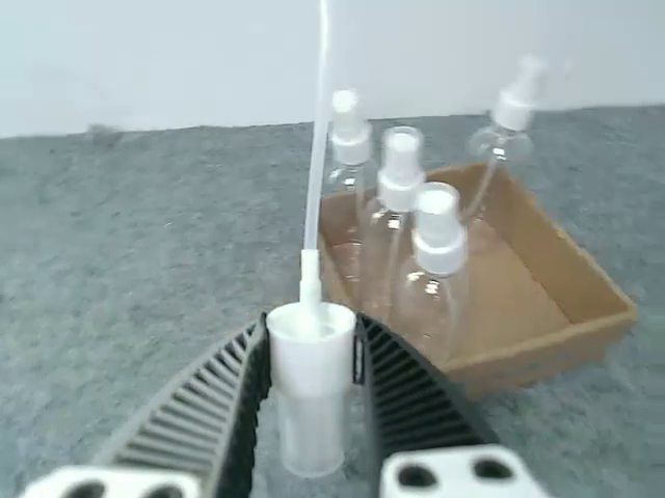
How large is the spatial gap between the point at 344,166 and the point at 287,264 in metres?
0.094

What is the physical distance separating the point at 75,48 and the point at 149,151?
11.1cm

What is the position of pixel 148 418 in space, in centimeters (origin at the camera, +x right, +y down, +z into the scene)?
(-3.5, 3.1, 8.9)

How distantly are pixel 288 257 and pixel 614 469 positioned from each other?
252 millimetres

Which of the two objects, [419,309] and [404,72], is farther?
[404,72]

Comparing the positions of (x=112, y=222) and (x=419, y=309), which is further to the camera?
(x=112, y=222)

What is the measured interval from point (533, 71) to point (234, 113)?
0.304 metres

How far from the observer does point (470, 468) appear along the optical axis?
0.074 meters

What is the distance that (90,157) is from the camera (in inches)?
18.29

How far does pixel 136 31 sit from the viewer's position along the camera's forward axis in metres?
0.432

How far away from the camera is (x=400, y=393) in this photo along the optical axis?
97 mm

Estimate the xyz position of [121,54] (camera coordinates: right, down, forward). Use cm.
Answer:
(-19.9, -18.8, 44.4)

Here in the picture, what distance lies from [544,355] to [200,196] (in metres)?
0.300

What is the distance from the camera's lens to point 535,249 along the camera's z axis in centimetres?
35.8

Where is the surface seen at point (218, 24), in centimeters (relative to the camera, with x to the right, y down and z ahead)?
(-10.4, -21.1, 43.4)

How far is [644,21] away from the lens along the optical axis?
467mm

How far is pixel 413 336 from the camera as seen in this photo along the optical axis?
11.73 inches

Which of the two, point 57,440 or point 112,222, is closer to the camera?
point 57,440

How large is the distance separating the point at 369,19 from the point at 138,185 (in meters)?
0.272

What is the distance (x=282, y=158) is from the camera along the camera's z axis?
17.71 inches

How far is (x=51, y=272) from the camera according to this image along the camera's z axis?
14.50 inches
